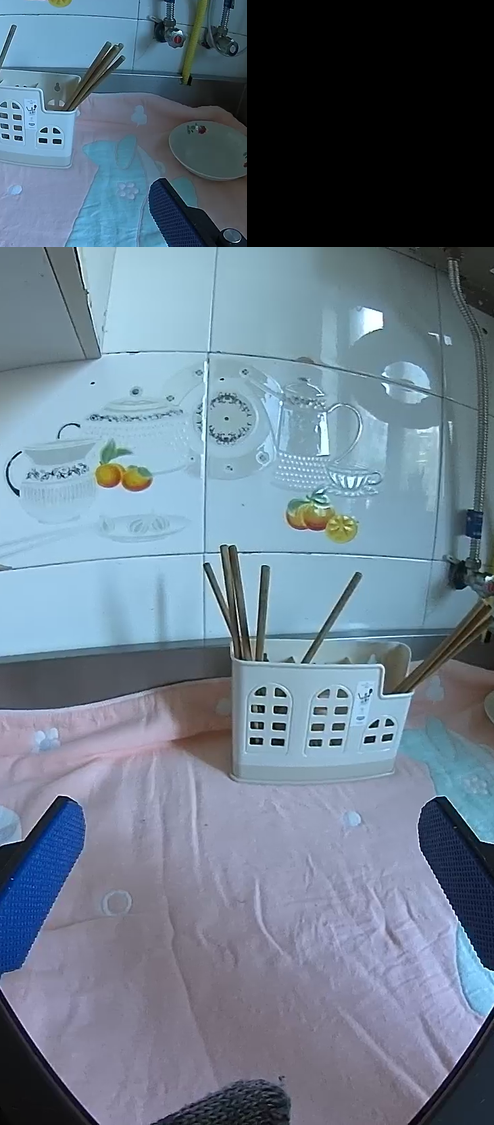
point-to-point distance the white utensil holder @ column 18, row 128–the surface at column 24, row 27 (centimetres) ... 20.9
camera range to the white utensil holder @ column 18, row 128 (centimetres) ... 38.1
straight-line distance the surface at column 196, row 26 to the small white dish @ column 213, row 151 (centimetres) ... 25.2
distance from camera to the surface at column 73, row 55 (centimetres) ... 50.9
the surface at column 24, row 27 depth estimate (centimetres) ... 45.6
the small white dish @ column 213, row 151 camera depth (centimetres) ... 51.6
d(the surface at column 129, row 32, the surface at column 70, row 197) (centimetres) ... 33.5
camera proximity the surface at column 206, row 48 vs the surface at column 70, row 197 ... surface at column 70, row 197
